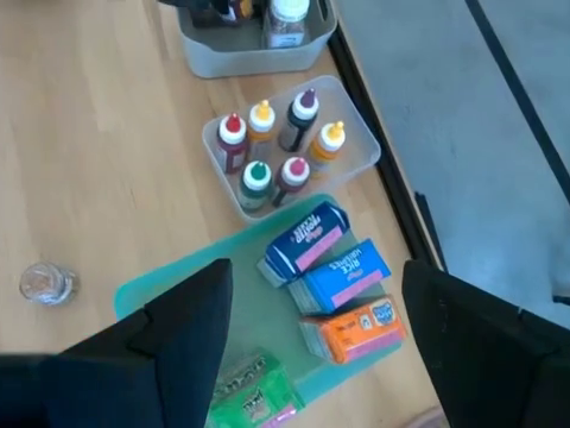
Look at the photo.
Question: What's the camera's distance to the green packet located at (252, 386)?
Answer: 317 mm

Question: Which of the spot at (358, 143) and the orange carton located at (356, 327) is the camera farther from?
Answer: The spot at (358, 143)

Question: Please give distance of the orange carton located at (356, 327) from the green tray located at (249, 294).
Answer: 155 mm

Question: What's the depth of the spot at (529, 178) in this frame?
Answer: 1581 mm

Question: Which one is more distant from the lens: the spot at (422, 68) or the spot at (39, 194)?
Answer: The spot at (422, 68)

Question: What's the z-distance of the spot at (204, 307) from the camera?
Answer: 80 mm

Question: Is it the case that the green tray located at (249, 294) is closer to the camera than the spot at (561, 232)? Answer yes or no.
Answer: Yes

